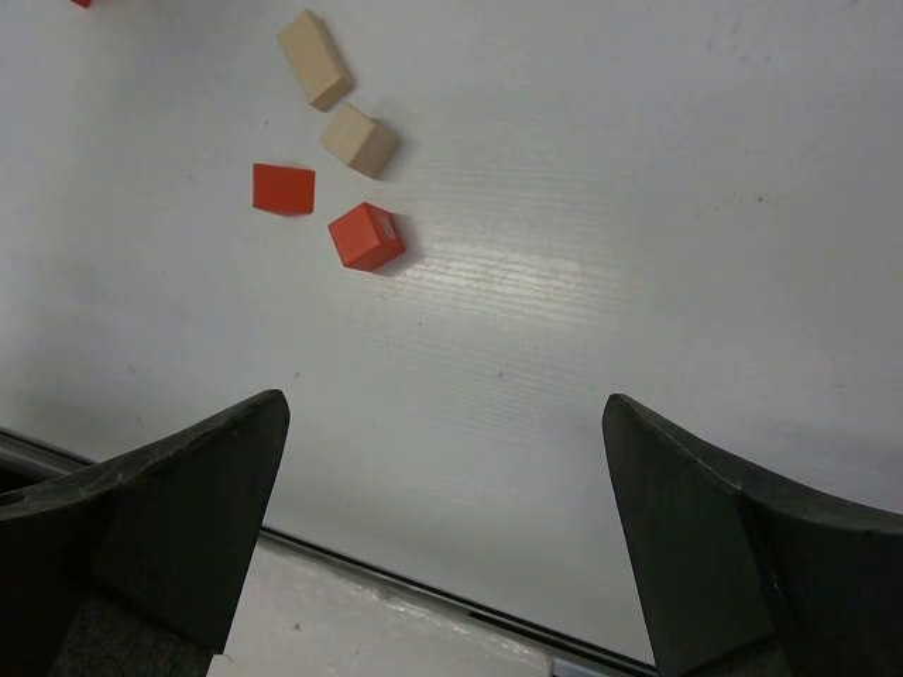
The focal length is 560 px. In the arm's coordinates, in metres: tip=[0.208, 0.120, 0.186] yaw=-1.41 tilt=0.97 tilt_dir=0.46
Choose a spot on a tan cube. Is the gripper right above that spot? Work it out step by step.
Tan cube: at (353, 137)
Where the gripper would land: (579, 380)
Error right in the picture ≈ -0.125 m
Error up in the picture ≈ 0.142 m
Picture right, in the arm's axes = (cos(yaw), sin(yaw)) = (cos(-1.41), sin(-1.41)) = (0.160, -0.987)
Picture up, in the arm's axes = (-sin(yaw), cos(yaw)) = (0.987, 0.160)
Move = error right · picture right + error up · picture up = -0.125 · (0.160, -0.987) + 0.142 · (0.987, 0.160) = (0.120, 0.146) m
Goal = tip + move = (0.208, 0.120) + (0.120, 0.146) = (0.328, 0.266) m
Length of the move = √(0.120² + 0.146²) = 0.189 m
Lined up (within 0.02 m)? 0.189 ≥ 0.02, so no
